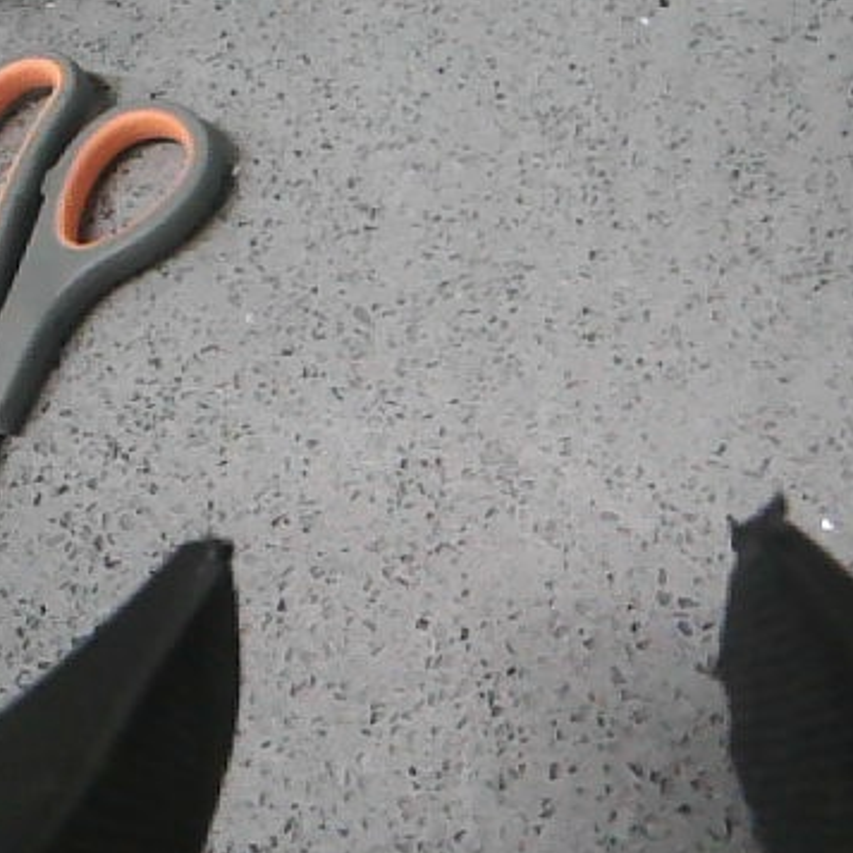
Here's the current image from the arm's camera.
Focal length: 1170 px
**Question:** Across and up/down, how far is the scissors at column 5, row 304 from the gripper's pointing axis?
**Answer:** left by 11.4 cm, down by 2.9 cm

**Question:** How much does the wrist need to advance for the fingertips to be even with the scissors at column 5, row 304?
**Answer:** 16.5 cm

